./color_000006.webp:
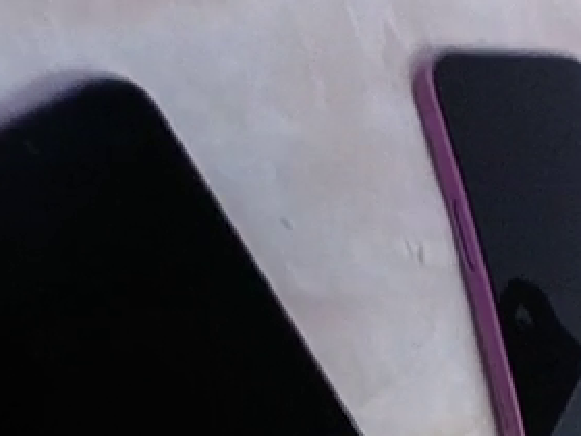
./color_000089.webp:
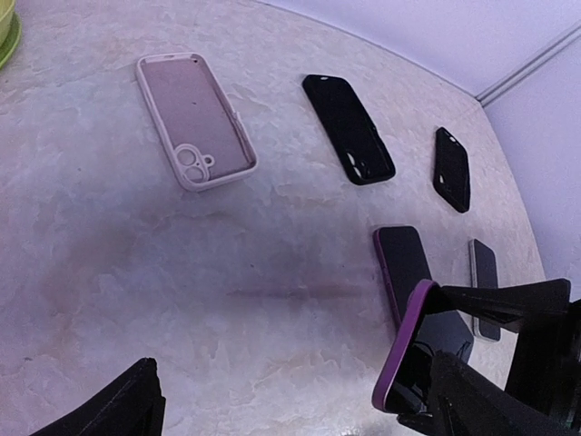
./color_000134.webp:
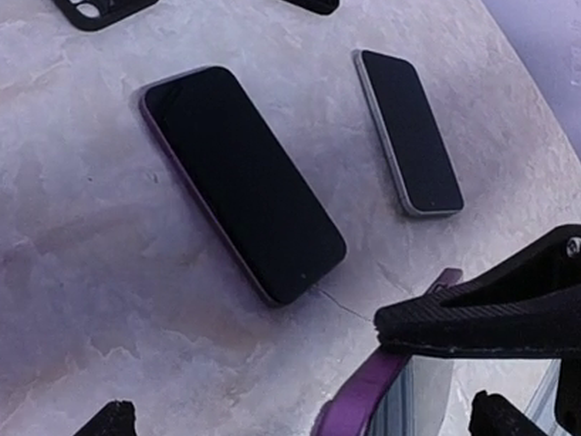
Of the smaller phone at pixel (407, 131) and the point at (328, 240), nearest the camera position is the point at (328, 240).
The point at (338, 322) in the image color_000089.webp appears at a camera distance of 0.270 meters.
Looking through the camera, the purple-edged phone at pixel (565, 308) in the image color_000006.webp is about 0.189 meters away.
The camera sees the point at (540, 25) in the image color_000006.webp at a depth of 0.227 meters.
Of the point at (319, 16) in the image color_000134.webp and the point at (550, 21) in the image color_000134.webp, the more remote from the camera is the point at (550, 21) in the image color_000134.webp.
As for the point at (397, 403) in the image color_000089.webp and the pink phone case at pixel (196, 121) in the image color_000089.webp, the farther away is the pink phone case at pixel (196, 121) in the image color_000089.webp.
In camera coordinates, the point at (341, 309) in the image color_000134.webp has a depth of 0.306 meters.
